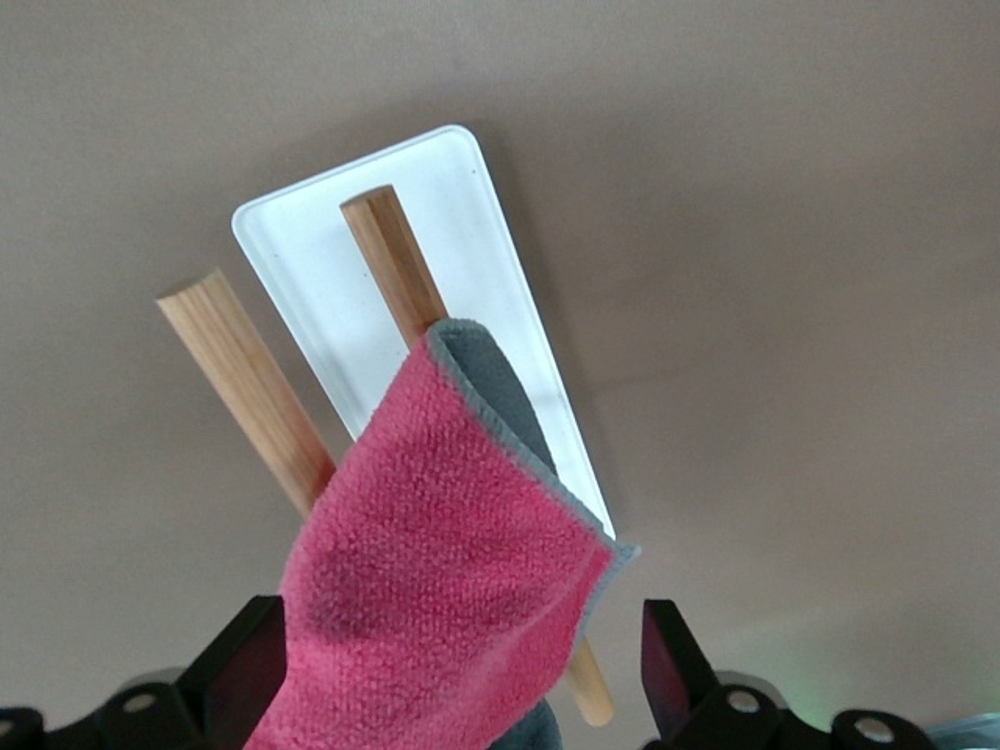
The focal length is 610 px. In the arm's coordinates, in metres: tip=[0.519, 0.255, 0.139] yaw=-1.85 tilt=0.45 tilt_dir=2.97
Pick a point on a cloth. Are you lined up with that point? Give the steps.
Cloth: pixel (446, 586)
Spot straight below the gripper: (466, 610)
Offset right in the image ≈ -0.004 m
Offset up in the image ≈ 0.014 m
Image right, in the arm's axes = (cos(yaw), sin(yaw)) = (cos(-1.85), sin(-1.85)) = (-0.276, -0.961)
Image up, in the arm's axes = (-sin(yaw), cos(yaw)) = (0.961, -0.276)
Move = offset right · image right + offset up · image up = -0.004 · (-0.276, -0.961) + 0.014 · (0.961, -0.276) = (0.015, 0.000) m
Goal = tip + move = (0.519, 0.255) + (0.015, 0.000) = (0.534, 0.255) m
Distance to move = √(0.015² + 0.000²) = 0.015 m
Lined up (within 0.02 m)? 0.015 < 0.02, so yes
